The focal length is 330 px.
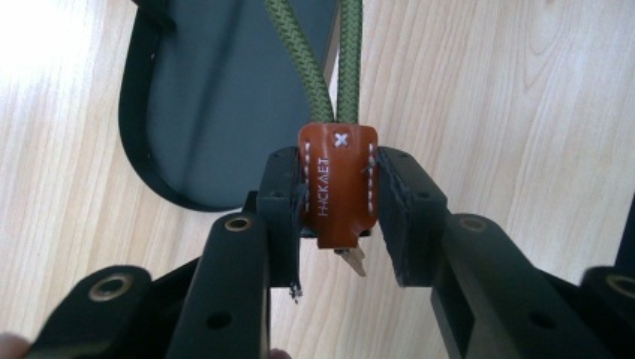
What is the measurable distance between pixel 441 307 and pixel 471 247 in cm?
1.9

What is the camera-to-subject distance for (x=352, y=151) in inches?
4.19

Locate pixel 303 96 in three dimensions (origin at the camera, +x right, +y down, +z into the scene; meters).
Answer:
(-0.012, -0.071, 0.276)

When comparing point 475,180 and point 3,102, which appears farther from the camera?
point 3,102

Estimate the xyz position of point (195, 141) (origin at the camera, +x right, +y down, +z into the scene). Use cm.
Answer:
(-10.7, -3.4, 28.4)

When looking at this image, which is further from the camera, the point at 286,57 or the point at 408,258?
the point at 286,57

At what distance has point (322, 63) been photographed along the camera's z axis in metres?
0.27

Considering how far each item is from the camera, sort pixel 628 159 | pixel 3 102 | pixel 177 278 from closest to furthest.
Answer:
1. pixel 177 278
2. pixel 628 159
3. pixel 3 102

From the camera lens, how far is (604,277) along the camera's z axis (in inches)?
2.49

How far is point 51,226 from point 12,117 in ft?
0.35

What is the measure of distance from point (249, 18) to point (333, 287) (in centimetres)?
24.2

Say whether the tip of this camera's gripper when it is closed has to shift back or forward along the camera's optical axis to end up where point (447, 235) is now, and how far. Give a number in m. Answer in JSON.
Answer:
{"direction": "back", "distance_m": 0.031}

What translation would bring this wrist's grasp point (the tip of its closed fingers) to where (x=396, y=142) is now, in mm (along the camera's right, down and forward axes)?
(61, -26, 165)

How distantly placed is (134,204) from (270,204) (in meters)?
0.26

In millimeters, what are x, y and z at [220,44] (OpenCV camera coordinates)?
(-84, -118, 280)

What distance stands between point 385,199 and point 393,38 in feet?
0.71

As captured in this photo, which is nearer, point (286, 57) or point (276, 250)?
point (276, 250)

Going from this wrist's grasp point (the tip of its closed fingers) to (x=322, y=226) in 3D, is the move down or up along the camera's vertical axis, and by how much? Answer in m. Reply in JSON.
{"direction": "down", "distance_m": 0.020}

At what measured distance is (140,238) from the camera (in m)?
0.29

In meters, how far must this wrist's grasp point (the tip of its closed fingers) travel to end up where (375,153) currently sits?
0.02

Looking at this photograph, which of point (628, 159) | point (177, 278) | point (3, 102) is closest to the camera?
point (177, 278)

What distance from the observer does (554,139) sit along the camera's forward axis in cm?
26.3

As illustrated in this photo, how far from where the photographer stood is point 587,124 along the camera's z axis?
0.26 m

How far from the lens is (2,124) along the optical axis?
29.9 cm

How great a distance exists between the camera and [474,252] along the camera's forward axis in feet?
0.22

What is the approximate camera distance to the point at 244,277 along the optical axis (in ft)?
0.20

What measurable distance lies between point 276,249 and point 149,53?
0.875 feet
